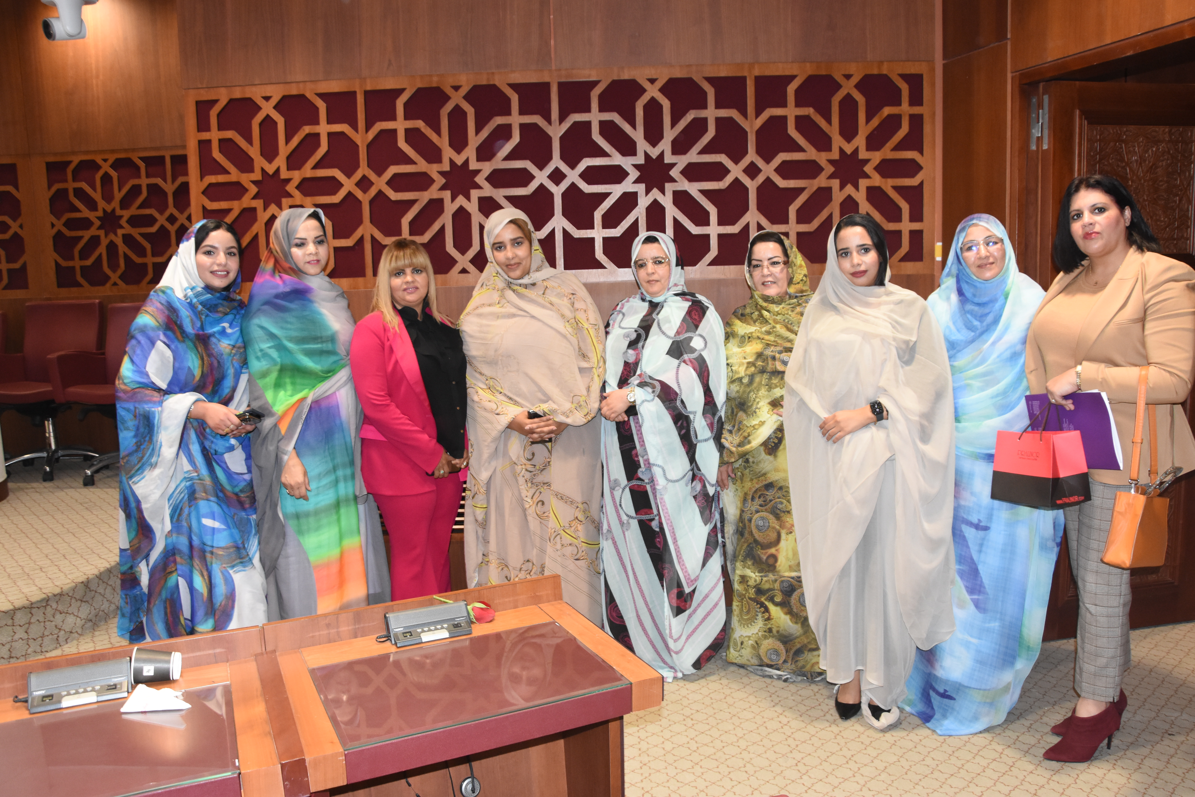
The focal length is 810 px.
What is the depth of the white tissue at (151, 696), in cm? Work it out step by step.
Opposite edges: (120, 709), (190, 705)
Real size ≈ 12.2 cm
Apparent size = √((190 - 120)² + (709 - 705)²) = 70 px
Distance from the camera = focal length · real size / apparent size = 810 · 12.2 / 70 = 141.2 cm
